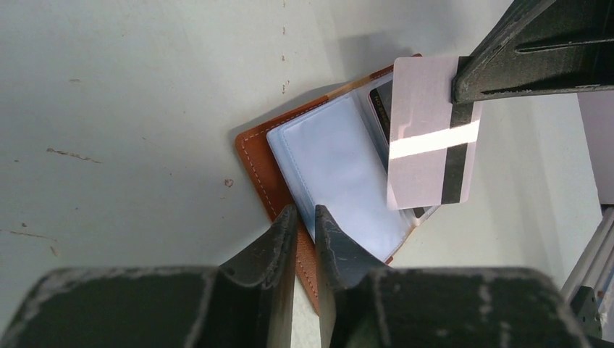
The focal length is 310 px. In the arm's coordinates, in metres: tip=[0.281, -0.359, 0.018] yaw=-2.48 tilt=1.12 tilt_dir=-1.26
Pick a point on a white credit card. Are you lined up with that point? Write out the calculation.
White credit card: pixel (434, 126)
Where the gripper would land if lowered vertically: (292, 212)
Offset right in the picture ≈ 0.070 m
Offset up in the picture ≈ 0.048 m
Picture right, in the arm's axes = (cos(yaw), sin(yaw)) = (cos(-2.48), sin(-2.48)) = (-0.789, -0.614)
Picture up, in the arm's axes = (-sin(yaw), cos(yaw)) = (0.614, -0.789)
Move = offset right * picture right + offset up * picture up = 0.070 * (-0.789, -0.614) + 0.048 * (0.614, -0.789) = (-0.026, -0.081) m
New position = tip + move = (0.281, -0.359) + (-0.026, -0.081) = (0.255, -0.440) m
Length of the move = sqrt((-0.026)^2 + (-0.081)^2) = 0.085 m
Lined up (within 0.02 m)? 0.085 >= 0.02, so no
